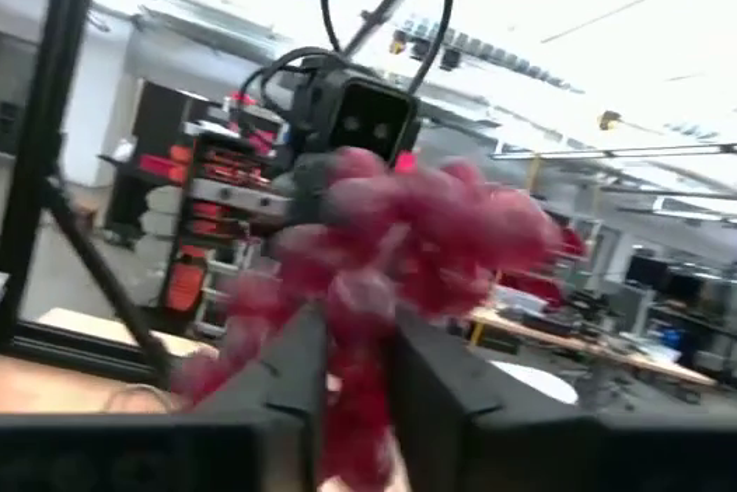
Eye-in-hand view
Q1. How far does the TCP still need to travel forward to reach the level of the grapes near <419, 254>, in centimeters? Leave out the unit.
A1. 1.4

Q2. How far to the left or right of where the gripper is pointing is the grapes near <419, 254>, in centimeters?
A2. right 1.8

